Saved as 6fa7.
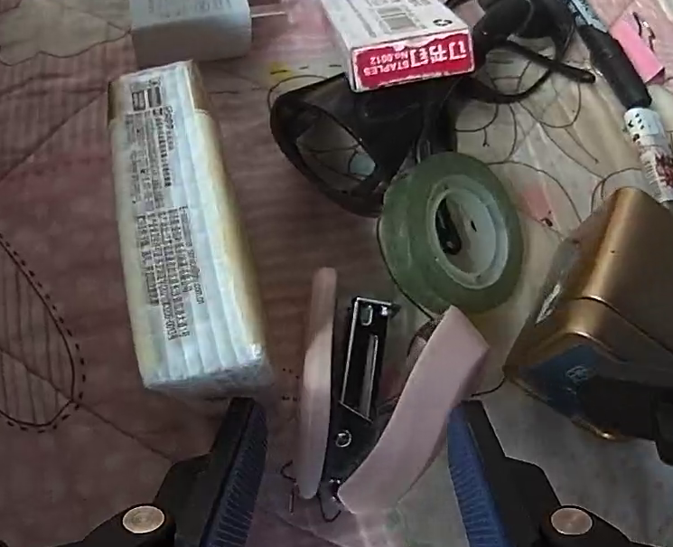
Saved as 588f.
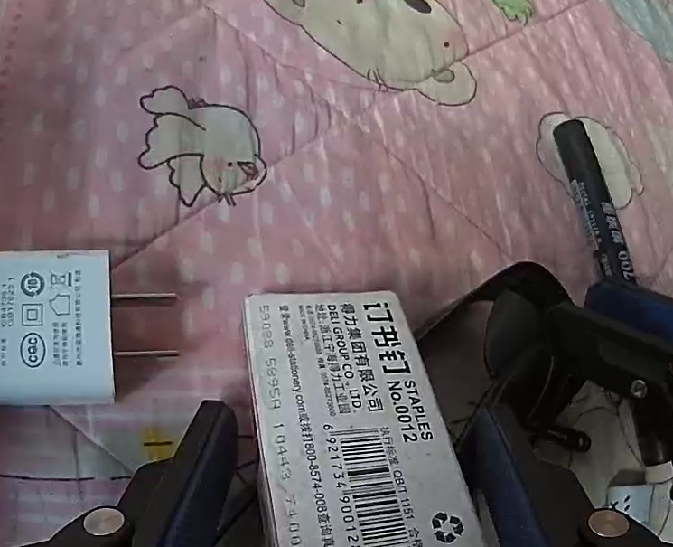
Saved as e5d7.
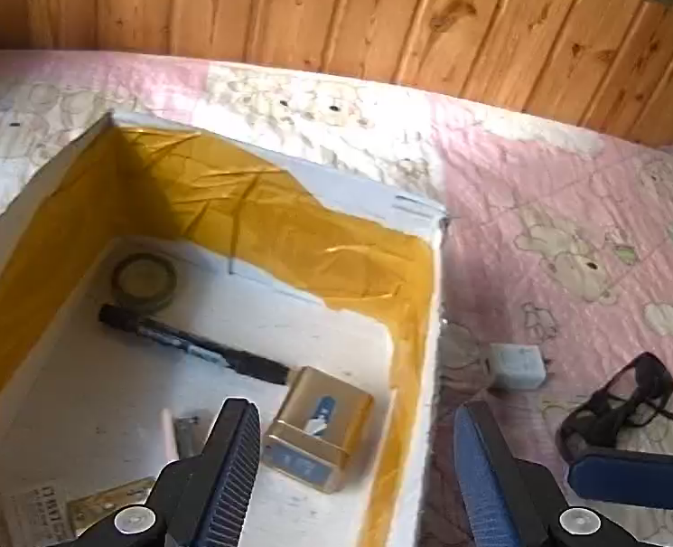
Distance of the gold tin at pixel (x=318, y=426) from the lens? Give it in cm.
Around 29.8 cm
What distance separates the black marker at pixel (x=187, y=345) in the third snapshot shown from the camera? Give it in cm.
Around 35.7 cm
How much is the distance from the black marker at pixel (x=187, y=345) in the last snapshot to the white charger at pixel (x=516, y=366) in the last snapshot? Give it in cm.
Around 23.4 cm
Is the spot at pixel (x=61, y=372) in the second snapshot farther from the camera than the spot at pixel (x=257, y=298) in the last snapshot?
No
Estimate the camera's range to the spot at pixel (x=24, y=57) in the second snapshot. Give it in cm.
Around 13.1 cm
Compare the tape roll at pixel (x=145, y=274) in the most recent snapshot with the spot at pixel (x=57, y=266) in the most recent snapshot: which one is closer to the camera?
The spot at pixel (x=57, y=266) in the most recent snapshot
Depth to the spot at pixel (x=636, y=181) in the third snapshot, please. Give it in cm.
Around 64.8 cm
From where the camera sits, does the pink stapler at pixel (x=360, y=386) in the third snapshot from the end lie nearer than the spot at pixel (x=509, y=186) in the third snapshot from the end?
Yes
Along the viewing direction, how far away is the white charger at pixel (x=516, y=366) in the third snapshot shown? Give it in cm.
Around 39.0 cm
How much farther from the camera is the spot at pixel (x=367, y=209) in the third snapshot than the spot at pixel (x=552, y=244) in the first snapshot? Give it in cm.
15.7 cm
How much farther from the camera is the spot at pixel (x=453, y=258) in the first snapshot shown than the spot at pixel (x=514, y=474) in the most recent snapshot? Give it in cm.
7.9 cm
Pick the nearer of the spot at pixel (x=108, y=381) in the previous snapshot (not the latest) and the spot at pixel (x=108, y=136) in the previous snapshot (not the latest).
The spot at pixel (x=108, y=381) in the previous snapshot (not the latest)
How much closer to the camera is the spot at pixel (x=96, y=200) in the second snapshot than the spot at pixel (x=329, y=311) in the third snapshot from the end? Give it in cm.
2.1 cm
